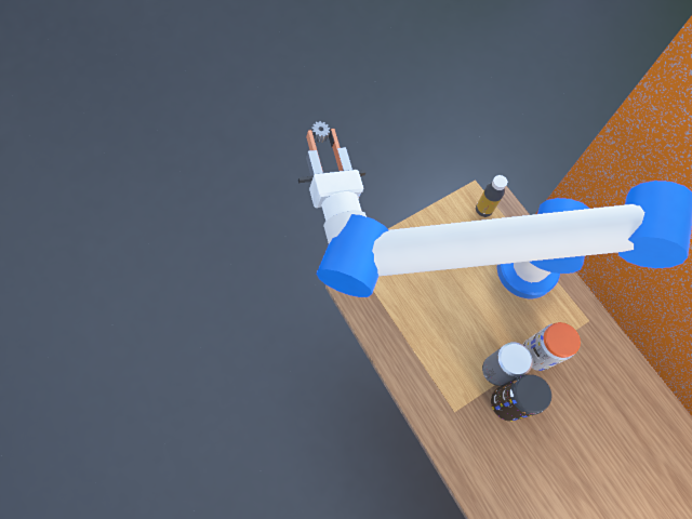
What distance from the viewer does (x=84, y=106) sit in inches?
87.25

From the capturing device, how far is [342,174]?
935 mm

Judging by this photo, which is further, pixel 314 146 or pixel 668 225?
pixel 314 146

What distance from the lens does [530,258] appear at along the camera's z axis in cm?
87.4

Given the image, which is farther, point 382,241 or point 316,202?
point 316,202

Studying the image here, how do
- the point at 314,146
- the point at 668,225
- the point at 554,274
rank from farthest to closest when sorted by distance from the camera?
the point at 554,274, the point at 314,146, the point at 668,225

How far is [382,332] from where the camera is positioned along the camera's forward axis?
3.699 feet

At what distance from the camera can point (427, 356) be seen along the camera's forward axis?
3.637ft

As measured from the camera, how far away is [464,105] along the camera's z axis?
7.450ft

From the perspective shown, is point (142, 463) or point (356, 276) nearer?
point (356, 276)

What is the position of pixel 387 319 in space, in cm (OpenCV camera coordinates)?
(9.2, 13.2, 113.9)

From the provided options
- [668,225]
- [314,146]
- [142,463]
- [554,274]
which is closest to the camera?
[668,225]

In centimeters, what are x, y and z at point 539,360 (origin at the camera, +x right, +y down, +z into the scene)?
(38.9, 20.4, 104.4)

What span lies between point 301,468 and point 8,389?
40.77 inches

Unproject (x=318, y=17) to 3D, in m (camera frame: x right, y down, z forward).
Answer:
(-0.130, -1.141, 2.443)

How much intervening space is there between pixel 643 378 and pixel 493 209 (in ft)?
1.586

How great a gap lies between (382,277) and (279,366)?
79.1 cm

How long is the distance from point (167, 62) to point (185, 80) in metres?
0.138

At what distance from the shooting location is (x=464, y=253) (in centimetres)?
86.1

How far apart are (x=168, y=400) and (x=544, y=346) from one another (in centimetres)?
128.9

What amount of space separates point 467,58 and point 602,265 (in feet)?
4.055

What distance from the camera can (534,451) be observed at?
1043 mm

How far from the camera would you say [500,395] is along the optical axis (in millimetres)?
1016
